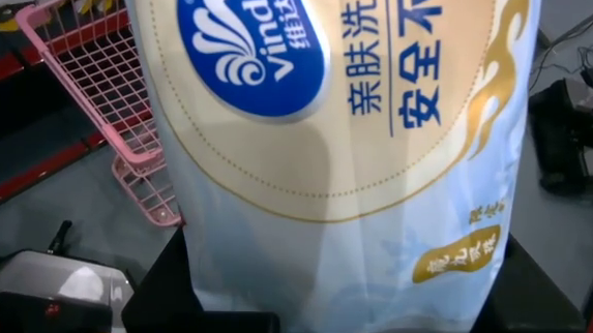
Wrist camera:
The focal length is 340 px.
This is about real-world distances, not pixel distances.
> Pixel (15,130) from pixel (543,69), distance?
~2484 millimeters
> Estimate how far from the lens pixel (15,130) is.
The camera is 1045 millimeters from pixel (15,130).
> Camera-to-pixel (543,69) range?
Roughly 1920 millimeters from the viewpoint.
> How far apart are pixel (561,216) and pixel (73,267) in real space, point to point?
Straight line: 2061 millimeters.
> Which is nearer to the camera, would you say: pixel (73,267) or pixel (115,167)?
Pixel (73,267) is closer.
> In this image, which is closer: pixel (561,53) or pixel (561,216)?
Pixel (561,216), I think.
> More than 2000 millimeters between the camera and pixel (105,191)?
No
